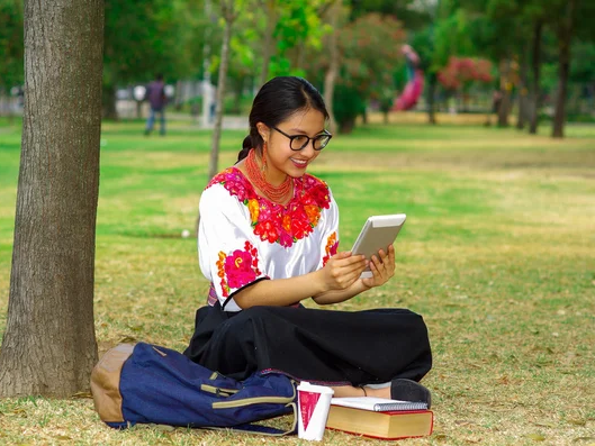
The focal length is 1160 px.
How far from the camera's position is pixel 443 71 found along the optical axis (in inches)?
2787

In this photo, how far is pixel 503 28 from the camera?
47.6 m

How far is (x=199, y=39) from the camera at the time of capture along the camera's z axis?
173 ft

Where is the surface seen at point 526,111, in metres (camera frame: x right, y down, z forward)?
(11.56, -5.61, 58.26)

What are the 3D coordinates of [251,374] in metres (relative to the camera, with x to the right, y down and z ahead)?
(-0.18, 0.59, 4.50)

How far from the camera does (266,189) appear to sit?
472 centimetres

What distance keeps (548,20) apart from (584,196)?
2344 cm

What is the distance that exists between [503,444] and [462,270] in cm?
560

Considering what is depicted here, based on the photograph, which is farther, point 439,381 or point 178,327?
point 178,327

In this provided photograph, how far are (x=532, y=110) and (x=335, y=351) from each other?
41000mm

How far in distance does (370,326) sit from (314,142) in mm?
769

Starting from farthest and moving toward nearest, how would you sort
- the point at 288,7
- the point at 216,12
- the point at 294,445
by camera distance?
the point at 216,12
the point at 288,7
the point at 294,445

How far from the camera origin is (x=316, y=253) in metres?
4.82

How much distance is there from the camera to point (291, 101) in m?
4.58

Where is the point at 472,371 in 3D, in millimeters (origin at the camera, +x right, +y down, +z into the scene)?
(943, 798, 6218)

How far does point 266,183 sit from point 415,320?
827mm

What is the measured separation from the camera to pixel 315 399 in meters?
4.30

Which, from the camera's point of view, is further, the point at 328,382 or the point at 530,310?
the point at 530,310

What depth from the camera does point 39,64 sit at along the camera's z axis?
5.02m

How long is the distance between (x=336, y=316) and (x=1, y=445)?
1.36 m

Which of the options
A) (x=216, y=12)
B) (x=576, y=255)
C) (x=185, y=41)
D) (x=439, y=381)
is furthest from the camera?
(x=185, y=41)

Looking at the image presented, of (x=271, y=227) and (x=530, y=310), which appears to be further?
(x=530, y=310)

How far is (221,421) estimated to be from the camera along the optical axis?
438 cm
